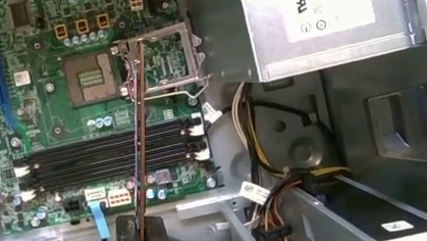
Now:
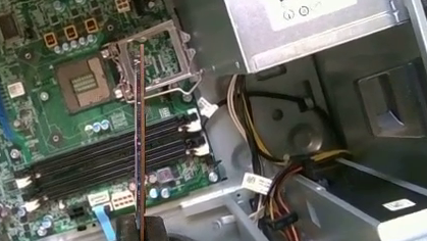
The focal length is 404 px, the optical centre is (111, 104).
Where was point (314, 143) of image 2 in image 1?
[314, 158]
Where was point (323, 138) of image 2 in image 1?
[323, 154]
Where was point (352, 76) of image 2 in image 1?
[361, 94]
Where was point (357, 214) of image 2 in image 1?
[353, 232]
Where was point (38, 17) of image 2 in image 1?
[50, 8]
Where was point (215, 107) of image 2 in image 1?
[219, 113]
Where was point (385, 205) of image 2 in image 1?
[383, 226]
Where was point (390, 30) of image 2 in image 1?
[405, 51]
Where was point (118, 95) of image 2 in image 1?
[124, 93]
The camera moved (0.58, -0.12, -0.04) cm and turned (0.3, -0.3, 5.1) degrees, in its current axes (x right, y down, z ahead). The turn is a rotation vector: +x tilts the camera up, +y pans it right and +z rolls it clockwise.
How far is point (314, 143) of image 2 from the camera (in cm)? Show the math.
In image 1: (314, 158)
Lens distortion: small
With the camera's turn undone = (314, 158) rotated by (-0.3, 0.3, -5.1) degrees = (321, 142)
Parallax in x = 321 - 314 = 7 px, too small to triangulate
Depth by eye: about 34.9 cm
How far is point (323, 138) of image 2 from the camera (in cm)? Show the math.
In image 1: (323, 154)
Lens distortion: small
With the camera's turn undone = (323, 154) rotated by (-0.3, 0.3, -5.1) degrees = (330, 137)
Parallax in x = 330 - 323 = 7 px, too small to triangulate
Depth by eye: about 34.7 cm
